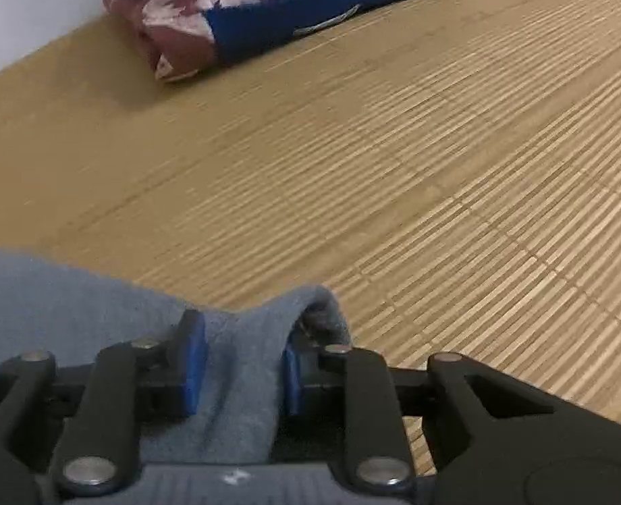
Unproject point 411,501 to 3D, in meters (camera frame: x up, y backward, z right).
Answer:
(-0.033, -0.061, 0.015)

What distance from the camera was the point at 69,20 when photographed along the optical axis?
0.566 m

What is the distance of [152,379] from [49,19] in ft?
2.131

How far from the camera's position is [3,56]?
540 millimetres

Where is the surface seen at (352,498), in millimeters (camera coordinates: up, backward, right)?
(-31, -58, 6)

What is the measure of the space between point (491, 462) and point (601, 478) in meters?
0.017

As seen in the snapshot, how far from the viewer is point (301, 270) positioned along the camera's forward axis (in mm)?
243

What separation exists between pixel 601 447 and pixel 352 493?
1.54 inches

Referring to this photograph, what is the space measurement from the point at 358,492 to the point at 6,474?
0.047 m

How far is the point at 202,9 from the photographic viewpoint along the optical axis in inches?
14.60

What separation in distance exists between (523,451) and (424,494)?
0.016m

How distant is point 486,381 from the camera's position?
0.092 m

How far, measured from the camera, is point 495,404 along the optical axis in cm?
8.8

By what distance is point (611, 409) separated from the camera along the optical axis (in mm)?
148

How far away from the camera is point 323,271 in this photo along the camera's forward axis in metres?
0.239

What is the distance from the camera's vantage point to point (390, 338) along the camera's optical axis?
7.93 inches

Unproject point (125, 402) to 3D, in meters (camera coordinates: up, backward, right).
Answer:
(-0.026, -0.077, -0.031)
